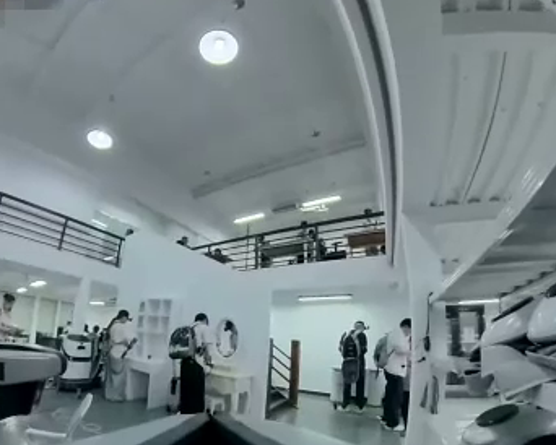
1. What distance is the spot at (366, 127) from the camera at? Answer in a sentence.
The camera sees the spot at (366, 127) at a depth of 604.5 cm.
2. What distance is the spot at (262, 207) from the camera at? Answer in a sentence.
The camera sees the spot at (262, 207) at a depth of 898.1 cm.
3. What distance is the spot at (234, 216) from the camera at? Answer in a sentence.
The camera sees the spot at (234, 216) at a depth of 930.2 cm.
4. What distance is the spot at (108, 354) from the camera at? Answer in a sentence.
The camera sees the spot at (108, 354) at a depth of 304.1 cm.
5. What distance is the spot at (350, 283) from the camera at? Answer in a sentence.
The camera sees the spot at (350, 283) at a depth of 462.2 cm.
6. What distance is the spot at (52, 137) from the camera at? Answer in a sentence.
The camera sees the spot at (52, 137) at a depth of 443.0 cm.
